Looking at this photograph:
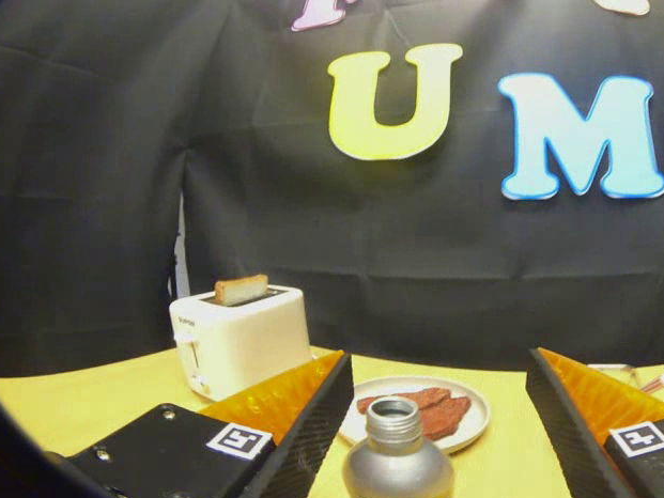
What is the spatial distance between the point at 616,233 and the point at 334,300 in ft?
1.97

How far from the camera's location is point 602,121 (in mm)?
480

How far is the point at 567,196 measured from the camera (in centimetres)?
52.7

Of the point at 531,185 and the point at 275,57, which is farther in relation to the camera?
the point at 275,57

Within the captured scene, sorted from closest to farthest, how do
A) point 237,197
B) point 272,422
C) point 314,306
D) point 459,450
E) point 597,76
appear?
point 272,422
point 459,450
point 597,76
point 314,306
point 237,197

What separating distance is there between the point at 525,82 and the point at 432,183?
1.041 ft

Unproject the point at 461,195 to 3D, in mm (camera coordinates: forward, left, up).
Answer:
(629, -244, 118)

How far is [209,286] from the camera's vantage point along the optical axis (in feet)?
3.22

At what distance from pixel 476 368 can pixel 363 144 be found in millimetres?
584

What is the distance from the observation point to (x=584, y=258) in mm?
513

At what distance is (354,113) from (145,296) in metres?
0.85

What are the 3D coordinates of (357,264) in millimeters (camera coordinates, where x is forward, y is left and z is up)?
(739, -53, -37)

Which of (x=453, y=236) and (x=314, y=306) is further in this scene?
(x=314, y=306)

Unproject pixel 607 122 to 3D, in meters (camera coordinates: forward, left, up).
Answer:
(0.474, -0.512, 0.280)

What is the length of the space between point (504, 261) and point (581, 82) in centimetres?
46.0

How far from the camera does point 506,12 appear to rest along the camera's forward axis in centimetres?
56.5

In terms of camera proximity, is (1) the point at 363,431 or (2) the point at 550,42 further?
(2) the point at 550,42

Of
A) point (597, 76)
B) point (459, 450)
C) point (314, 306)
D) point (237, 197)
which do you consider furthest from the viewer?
point (237, 197)

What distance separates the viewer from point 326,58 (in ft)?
2.61

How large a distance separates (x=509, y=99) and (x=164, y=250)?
105.8cm

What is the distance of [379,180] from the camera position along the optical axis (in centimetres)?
71.4

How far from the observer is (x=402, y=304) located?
0.69 meters

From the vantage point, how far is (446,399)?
364mm
